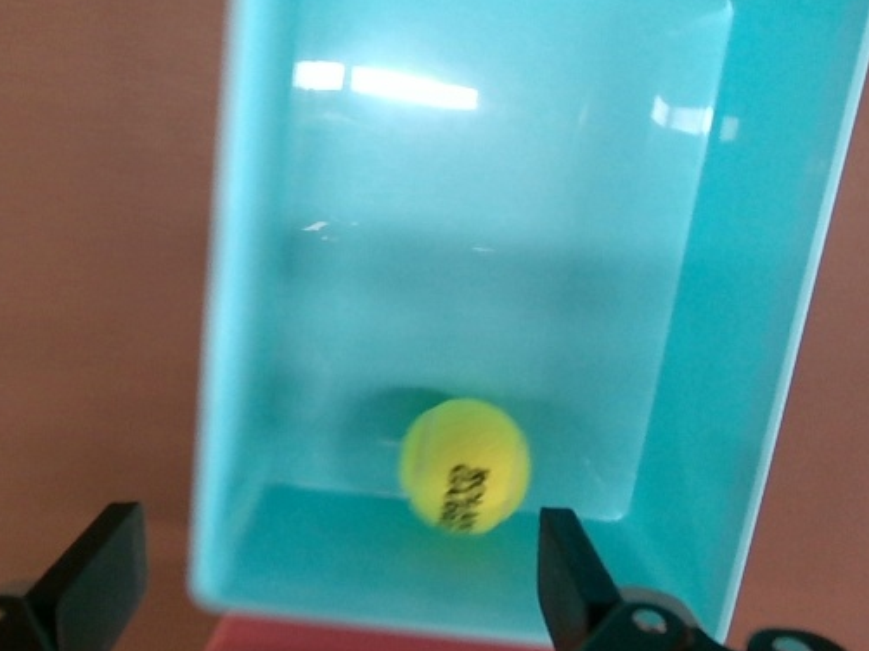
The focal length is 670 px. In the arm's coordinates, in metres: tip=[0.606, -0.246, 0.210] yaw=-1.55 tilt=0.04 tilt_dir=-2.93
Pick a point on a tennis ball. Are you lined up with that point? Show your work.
Tennis ball: pixel (466, 454)
Where the gripper would land: (366, 328)
Error right in the image ~ 0.049 m
Error up in the image ~ -0.051 m
Image right, in the arm's axes = (cos(yaw), sin(yaw)) = (cos(-1.55), sin(-1.55)) = (0.021, -1.000)
Image up, in the arm's axes = (-sin(yaw), cos(yaw)) = (1.000, 0.021)
Move = error right * image right + error up * image up = 0.049 * (0.021, -1.000) + (-0.051) * (1.000, 0.021) = (-0.050, -0.050) m
Goal = tip + move = (0.606, -0.246) + (-0.050, -0.050) = (0.556, -0.296) m
Length of the move = sqrt((-0.050)**2 + (-0.050)**2) = 0.071 m
Lined up (within 0.02 m)? 0.071 >= 0.02, so no
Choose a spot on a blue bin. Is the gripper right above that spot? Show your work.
Blue bin: pixel (539, 104)
Where the gripper would land: (366, 328)
Error right in the image ~ 0.093 m
Error up in the image ~ 0.120 m
Image right, in the arm's axes = (cos(yaw), sin(yaw)) = (cos(-1.55), sin(-1.55)) = (0.021, -1.000)
Image up, in the arm's axes = (-sin(yaw), cos(yaw)) = (1.000, 0.021)
Move = error right * image right + error up * image up = 0.093 * (0.021, -1.000) + 0.120 * (1.000, 0.021) = (0.122, -0.090) m
Goal = tip + move = (0.606, -0.246) + (0.122, -0.090) = (0.728, -0.336) m
Length of the move = sqrt(0.122**2 + (-0.090)**2) = 0.152 m
Lined up (within 0.02 m)? 0.152 >= 0.02, so no
